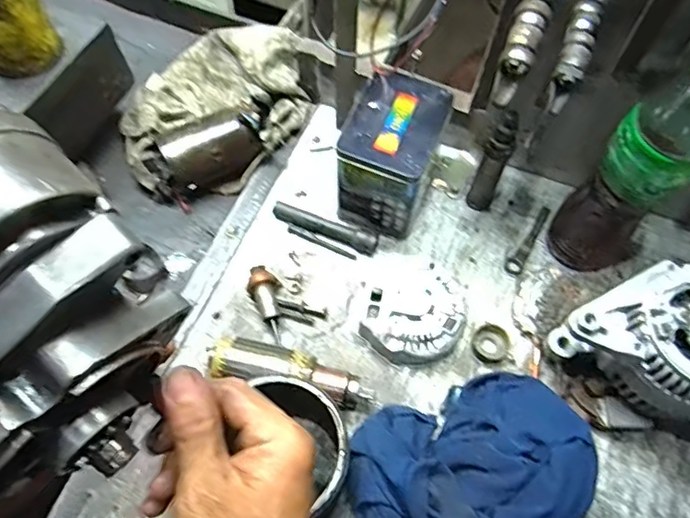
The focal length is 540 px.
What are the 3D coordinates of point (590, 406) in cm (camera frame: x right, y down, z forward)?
(24.5, 14.7, 52.1)

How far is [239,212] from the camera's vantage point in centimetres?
64.8

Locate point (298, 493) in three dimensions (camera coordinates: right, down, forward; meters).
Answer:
(-0.022, 0.115, 0.261)

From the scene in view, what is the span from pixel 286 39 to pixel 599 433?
597 millimetres

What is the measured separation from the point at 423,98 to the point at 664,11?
225 mm

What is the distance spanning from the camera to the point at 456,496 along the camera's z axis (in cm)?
44.3

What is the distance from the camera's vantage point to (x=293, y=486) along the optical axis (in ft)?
0.85

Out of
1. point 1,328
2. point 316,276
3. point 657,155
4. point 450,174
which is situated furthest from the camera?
point 450,174

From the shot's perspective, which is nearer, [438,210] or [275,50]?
[438,210]

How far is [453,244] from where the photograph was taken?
624 millimetres

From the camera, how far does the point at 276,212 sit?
0.63 meters

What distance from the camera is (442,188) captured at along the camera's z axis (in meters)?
0.66

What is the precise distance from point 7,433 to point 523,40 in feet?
1.34

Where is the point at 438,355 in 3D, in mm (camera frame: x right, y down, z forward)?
(96, 98, 539)

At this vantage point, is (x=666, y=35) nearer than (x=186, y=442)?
No

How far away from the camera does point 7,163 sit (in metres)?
0.19

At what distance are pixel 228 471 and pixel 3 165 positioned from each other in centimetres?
16.3

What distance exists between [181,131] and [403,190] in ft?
0.97

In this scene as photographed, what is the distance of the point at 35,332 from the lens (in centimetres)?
20.1

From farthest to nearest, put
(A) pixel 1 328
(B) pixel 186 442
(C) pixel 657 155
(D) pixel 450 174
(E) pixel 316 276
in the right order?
(D) pixel 450 174 → (E) pixel 316 276 → (C) pixel 657 155 → (B) pixel 186 442 → (A) pixel 1 328

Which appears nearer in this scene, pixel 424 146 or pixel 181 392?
pixel 181 392

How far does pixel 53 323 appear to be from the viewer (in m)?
0.21

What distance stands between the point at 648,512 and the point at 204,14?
0.88 m
